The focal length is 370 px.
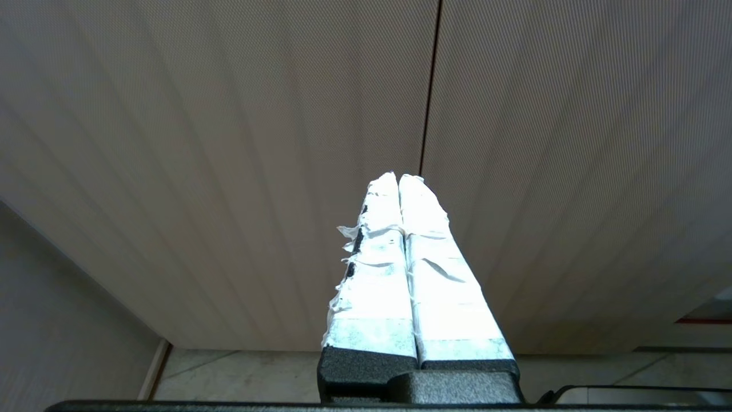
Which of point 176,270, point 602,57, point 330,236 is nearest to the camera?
point 602,57

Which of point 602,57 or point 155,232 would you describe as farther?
point 155,232

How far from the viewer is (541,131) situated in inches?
11.16

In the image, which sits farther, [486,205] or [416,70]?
[486,205]

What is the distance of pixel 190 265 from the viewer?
46.2 cm

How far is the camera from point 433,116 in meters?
0.275

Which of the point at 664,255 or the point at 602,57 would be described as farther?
the point at 664,255

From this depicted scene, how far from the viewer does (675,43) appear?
0.229 metres

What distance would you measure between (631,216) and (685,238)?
85 mm

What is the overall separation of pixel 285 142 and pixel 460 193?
162 millimetres

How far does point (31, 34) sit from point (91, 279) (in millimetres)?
430

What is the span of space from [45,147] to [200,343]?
1.541 feet

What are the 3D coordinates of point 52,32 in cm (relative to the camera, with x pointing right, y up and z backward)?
(-20.4, 11.7, -23.8)

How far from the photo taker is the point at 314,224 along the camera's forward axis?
1.258 ft

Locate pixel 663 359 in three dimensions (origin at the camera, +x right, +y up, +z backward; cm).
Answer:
(57.4, -28.3, -71.1)

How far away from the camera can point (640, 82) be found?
0.821 feet

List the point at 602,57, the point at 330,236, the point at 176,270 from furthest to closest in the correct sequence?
the point at 176,270 > the point at 330,236 > the point at 602,57

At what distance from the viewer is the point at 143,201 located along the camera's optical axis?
36.8 centimetres

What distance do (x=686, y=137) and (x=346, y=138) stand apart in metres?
0.265

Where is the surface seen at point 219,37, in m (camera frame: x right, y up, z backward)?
(-0.094, 0.112, -0.235)

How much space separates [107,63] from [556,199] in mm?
378

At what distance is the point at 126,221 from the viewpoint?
396 mm

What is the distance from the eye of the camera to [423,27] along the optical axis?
22.5cm
